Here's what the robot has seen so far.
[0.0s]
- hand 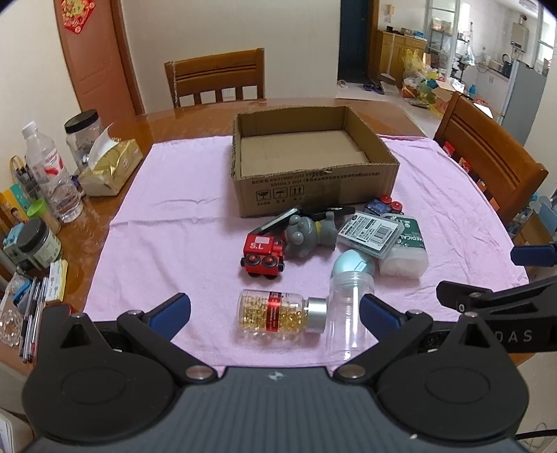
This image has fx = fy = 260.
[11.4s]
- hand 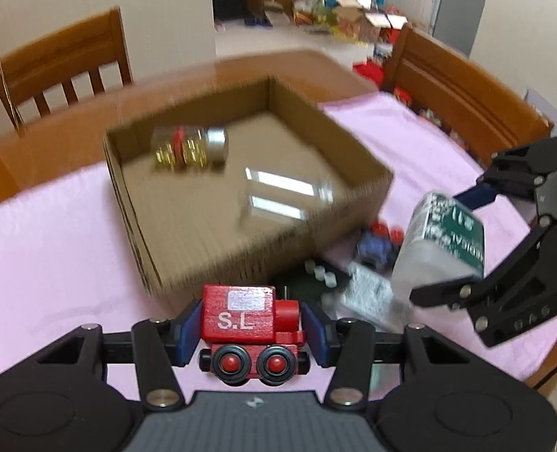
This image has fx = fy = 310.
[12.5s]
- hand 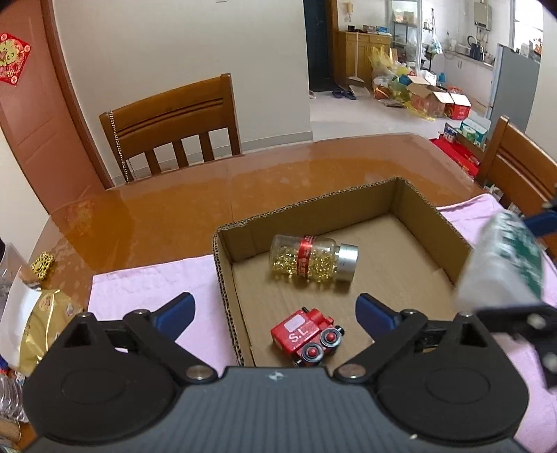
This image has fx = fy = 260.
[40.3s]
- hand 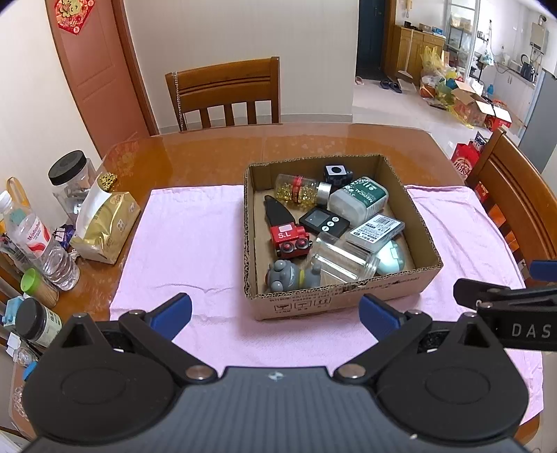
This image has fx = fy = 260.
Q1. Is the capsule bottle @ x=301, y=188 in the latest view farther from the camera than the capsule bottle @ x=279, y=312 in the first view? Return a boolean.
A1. true

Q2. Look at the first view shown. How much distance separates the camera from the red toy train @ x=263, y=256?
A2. 316 mm

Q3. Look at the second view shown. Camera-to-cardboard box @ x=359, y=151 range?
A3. 326 mm

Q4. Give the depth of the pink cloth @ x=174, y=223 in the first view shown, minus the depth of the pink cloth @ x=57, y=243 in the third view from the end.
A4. 83 mm

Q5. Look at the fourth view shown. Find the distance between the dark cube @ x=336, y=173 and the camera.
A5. 435 mm

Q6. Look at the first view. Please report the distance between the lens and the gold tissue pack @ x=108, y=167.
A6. 425 mm

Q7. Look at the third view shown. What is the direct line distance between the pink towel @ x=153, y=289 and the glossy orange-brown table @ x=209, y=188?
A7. 215 mm

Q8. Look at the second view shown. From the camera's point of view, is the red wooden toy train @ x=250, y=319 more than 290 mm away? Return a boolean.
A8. false

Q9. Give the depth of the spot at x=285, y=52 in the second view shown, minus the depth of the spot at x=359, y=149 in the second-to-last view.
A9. 144 mm

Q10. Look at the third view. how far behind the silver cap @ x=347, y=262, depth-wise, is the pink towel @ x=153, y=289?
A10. 53 mm

